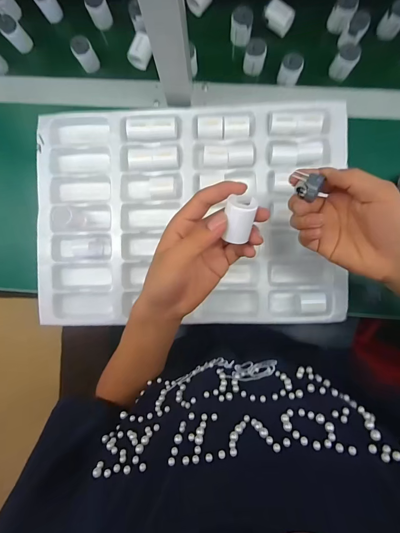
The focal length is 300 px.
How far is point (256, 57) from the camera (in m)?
0.43
